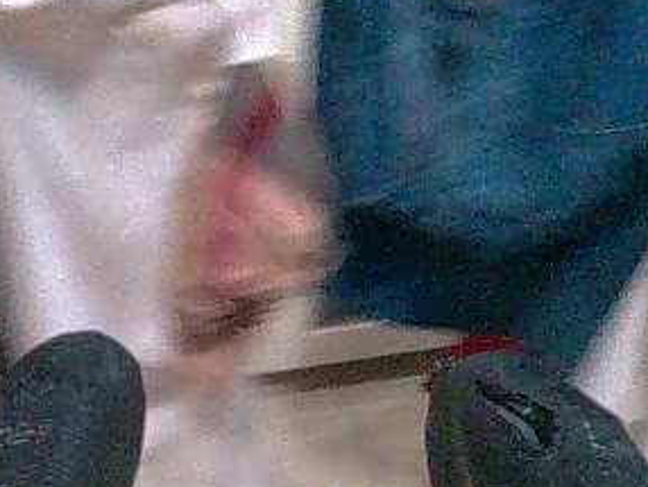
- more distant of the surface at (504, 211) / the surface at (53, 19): surface at (504, 211)
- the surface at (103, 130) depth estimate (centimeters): 51.3
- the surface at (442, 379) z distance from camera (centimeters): 9.7
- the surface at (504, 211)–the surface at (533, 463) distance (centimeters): 49.1
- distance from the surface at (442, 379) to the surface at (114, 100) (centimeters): 43.1
